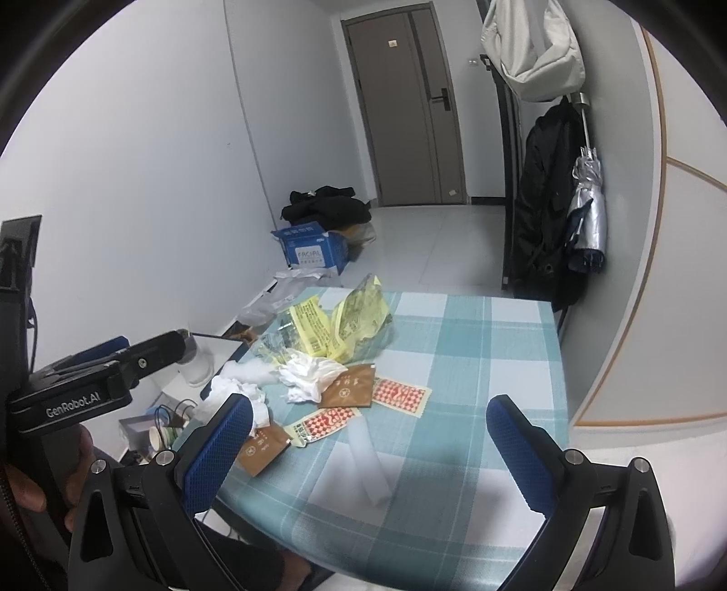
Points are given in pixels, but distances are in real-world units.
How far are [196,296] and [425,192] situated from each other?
1980mm

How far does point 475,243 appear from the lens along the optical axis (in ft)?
4.879

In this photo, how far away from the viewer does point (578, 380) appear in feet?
1.466

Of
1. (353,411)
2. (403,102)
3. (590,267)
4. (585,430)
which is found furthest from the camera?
(403,102)

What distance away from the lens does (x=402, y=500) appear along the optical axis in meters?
0.192

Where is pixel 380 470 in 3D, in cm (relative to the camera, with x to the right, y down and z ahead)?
(0.8, 13.5, 21.8)

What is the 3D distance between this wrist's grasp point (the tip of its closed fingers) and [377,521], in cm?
13.9

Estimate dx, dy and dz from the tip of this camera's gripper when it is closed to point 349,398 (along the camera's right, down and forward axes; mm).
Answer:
(-25, 50, 153)

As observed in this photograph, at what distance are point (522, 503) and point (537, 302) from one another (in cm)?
28.1

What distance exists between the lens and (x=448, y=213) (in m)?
1.995

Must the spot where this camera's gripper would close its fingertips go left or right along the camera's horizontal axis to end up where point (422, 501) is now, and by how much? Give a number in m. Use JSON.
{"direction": "right", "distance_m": 0.040}

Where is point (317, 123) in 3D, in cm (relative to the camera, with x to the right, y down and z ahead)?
(-36.1, -127.4, 151.7)

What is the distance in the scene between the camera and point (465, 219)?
182.9 cm

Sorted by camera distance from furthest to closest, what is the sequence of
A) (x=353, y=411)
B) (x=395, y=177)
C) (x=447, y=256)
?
(x=395, y=177) > (x=447, y=256) > (x=353, y=411)

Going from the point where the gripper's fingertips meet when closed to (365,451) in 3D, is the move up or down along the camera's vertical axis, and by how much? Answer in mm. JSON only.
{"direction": "down", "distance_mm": 89}

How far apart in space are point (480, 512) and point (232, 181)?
1296mm

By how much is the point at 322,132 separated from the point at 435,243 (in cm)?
107.9

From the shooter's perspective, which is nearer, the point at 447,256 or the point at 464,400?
the point at 464,400

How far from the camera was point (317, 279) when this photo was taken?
1181mm

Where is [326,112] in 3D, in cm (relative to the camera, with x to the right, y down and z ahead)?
(-32.4, -144.0, 158.8)

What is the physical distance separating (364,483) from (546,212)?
49.1 cm

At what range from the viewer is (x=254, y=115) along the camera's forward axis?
3.305ft

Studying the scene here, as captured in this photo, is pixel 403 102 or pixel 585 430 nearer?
pixel 585 430

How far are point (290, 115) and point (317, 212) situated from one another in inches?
27.76

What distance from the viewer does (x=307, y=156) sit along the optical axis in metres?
1.474

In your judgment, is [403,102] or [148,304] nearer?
[148,304]

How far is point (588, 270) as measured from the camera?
35.6cm
